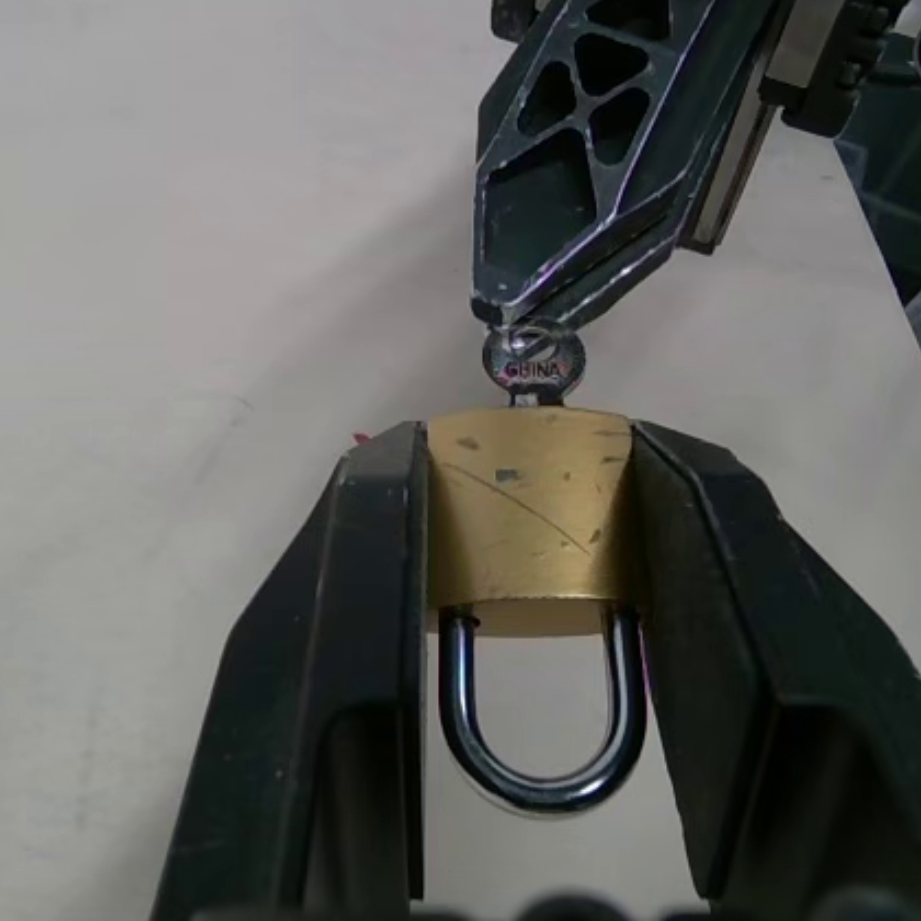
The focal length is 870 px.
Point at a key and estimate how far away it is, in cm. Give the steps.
Location: (529, 369)
Edge pixels: (483, 366), (584, 366)
Apparent size = 584 - 483 = 101 px
True size: about 1.2 cm
Distance from the camera = focal length * true size / apparent size = 870 * 1.2 / 101 = 10.3 cm
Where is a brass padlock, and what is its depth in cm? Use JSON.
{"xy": [529, 538], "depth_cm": 8.8}
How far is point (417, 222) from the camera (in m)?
0.280
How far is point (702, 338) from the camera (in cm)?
26.8
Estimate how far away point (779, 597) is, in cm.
6.6
